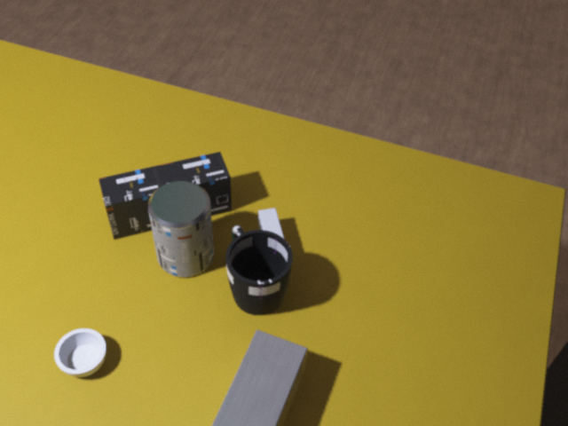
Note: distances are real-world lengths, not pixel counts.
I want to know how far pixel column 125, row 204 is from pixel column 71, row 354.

About 195 mm

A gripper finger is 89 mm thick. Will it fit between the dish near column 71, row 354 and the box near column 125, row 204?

Yes

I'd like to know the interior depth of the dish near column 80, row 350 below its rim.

About 20 mm

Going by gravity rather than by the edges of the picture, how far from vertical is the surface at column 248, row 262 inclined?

About 7 deg

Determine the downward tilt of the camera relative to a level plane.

About 51 deg

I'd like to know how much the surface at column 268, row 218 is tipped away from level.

About 0 deg

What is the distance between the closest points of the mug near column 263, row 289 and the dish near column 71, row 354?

About 159 mm

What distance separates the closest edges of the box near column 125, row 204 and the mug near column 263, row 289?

About 70 mm

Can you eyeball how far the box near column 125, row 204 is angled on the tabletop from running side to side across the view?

About 19 deg

